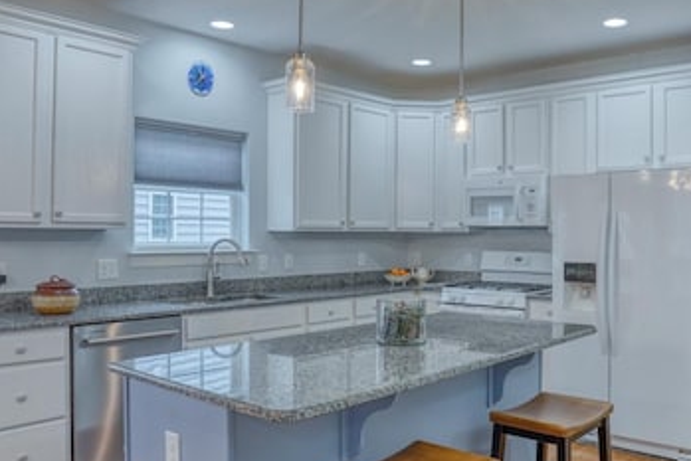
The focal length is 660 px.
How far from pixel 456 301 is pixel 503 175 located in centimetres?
106

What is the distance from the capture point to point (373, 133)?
532 cm

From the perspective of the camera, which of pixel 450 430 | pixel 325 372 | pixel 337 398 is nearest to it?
pixel 337 398

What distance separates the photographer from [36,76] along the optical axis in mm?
3633

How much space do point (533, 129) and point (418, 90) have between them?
149 cm

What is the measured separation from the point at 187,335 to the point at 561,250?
2307mm

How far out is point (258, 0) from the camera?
154 inches

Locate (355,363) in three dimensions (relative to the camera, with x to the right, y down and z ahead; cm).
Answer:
(4, 43, 213)

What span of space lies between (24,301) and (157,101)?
144cm

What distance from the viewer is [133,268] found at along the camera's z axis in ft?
14.1

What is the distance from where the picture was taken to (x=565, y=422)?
7.86ft

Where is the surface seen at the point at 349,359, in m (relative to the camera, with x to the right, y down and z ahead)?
(0.02, 0.43, 2.20)

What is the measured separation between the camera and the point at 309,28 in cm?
442

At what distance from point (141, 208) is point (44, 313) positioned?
3.49 ft

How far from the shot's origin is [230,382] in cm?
190

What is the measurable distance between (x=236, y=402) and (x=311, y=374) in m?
0.33

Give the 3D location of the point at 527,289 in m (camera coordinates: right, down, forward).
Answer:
(1.34, 0.44, 4.68)

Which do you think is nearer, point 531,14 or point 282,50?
point 531,14

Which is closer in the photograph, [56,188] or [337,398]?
[337,398]

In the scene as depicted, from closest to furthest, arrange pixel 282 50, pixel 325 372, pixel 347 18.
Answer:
1. pixel 325 372
2. pixel 347 18
3. pixel 282 50

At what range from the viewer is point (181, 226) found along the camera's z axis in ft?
15.2

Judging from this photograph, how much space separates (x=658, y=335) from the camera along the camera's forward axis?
3.61 meters

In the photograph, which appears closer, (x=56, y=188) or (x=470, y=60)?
(x=56, y=188)
